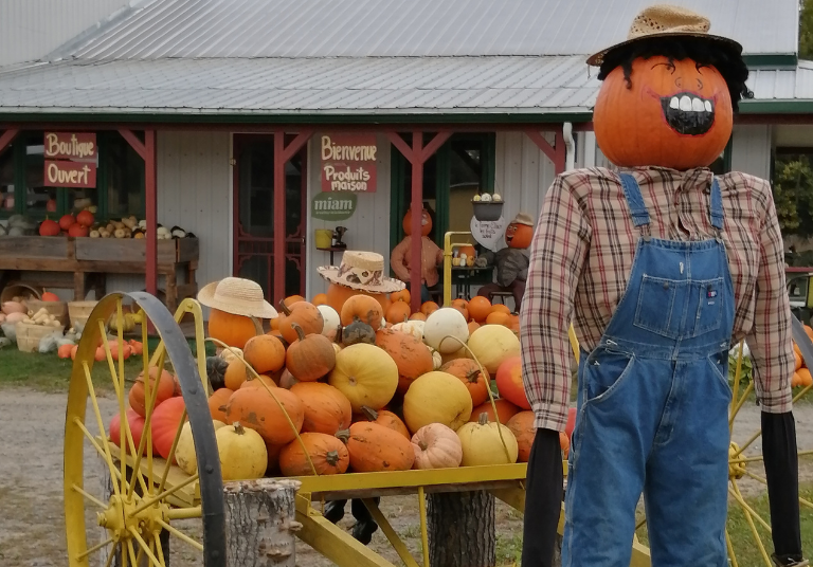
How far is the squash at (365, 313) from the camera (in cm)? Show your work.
Edges: (340, 313), (384, 313)
Actual size ≈ 18.6 cm
Size in the image = 384 − 340 = 44 px
Focal length ≈ 1080 px
Depth = focal length × actual size ÷ size in the image = 1080 × 18.6 ÷ 44 = 456.5 cm
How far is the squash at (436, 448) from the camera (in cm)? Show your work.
Edges: (411, 442), (461, 443)
Actual size ≈ 18.1 cm
Size in the image = √((461 − 411)² + (443 − 442)²) = 50 px
Depth = focal length × actual size ÷ size in the image = 1080 × 18.1 ÷ 50 = 391.0 cm
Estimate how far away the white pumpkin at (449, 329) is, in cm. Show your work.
Edges: (446, 307), (446, 354)
Actual size ≈ 20.1 cm
Size in the image = 354 − 307 = 47 px
Depth = focal length × actual size ÷ size in the image = 1080 × 20.1 ÷ 47 = 461.9 cm
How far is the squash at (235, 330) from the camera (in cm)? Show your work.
Edges: (208, 321), (257, 333)
Actual size ≈ 25.5 cm
Size in the image = √((257 − 208)² + (333 − 321)²) = 50 px
Depth = focal length × actual size ÷ size in the image = 1080 × 25.5 ÷ 50 = 550.8 cm
